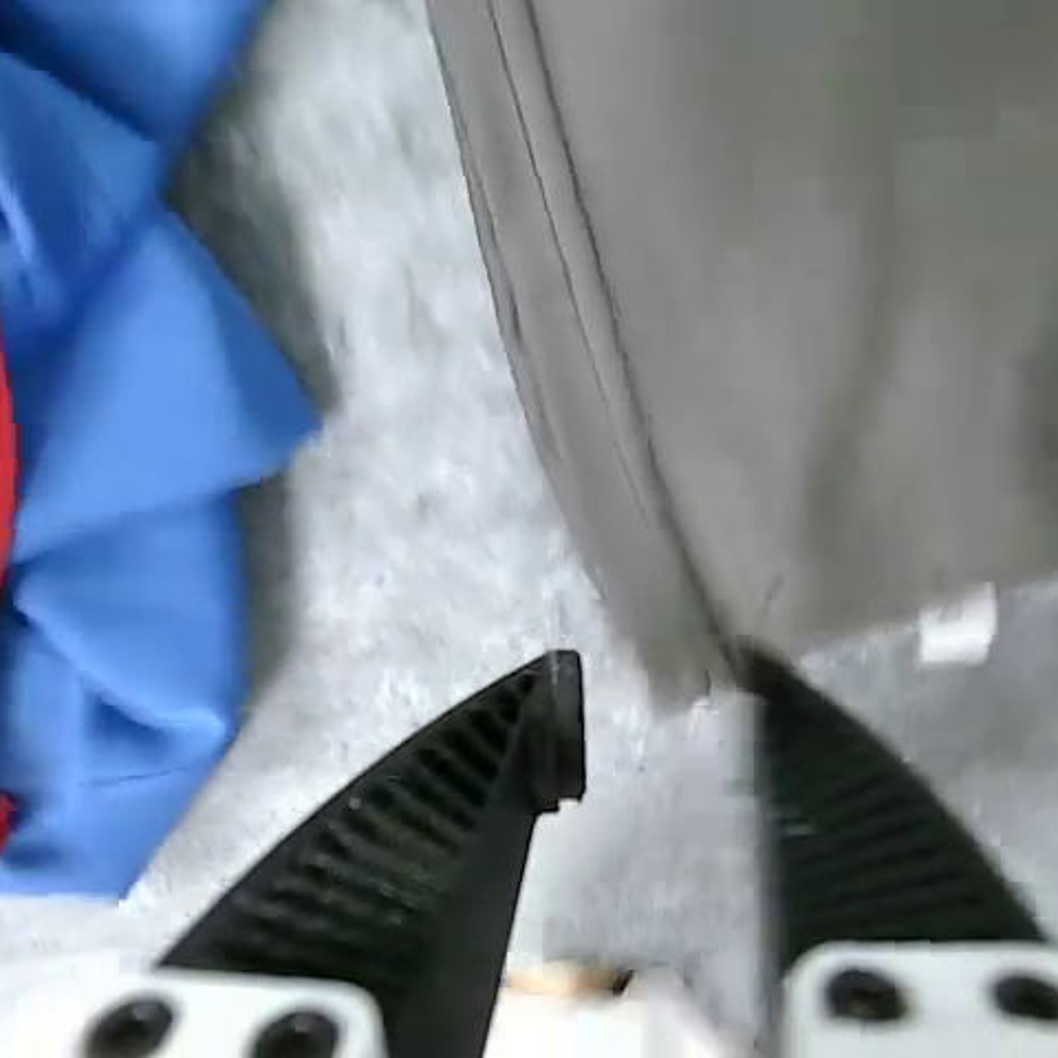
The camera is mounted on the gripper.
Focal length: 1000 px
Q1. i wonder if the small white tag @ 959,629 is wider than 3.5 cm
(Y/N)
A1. N

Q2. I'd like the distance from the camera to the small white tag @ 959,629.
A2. 23.3 cm

